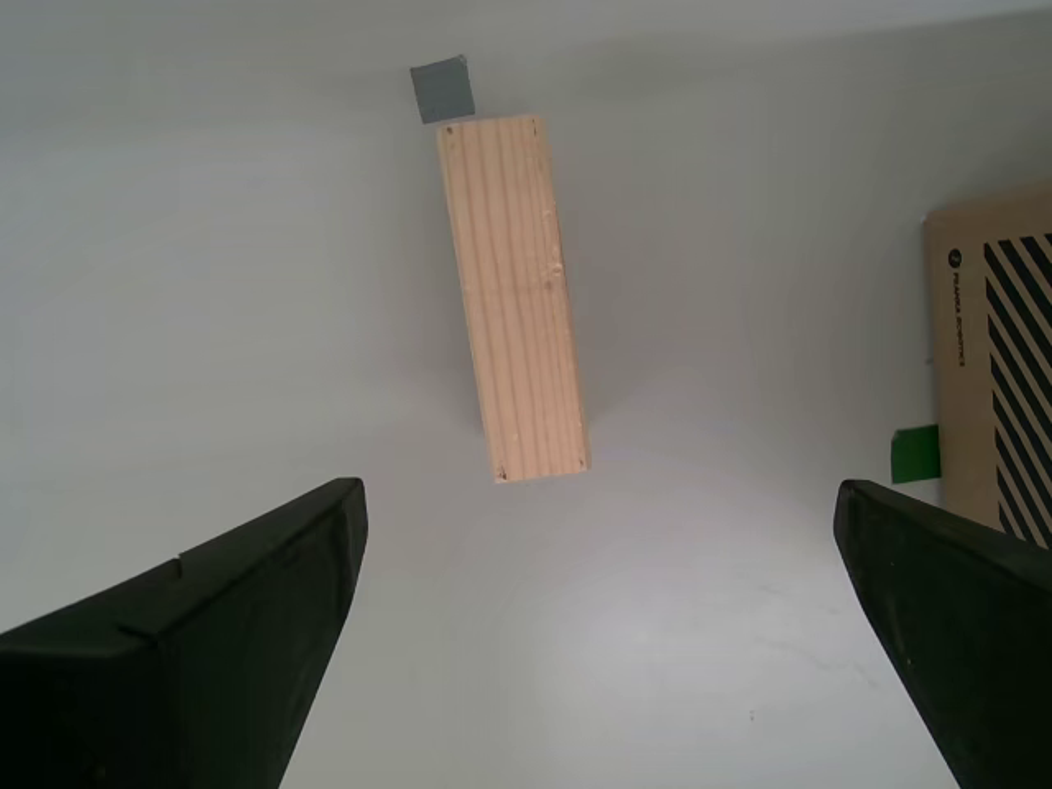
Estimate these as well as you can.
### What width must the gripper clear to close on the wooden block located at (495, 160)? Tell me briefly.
The physical width of the wooden block located at (495, 160) comes out to 0.033 metres.

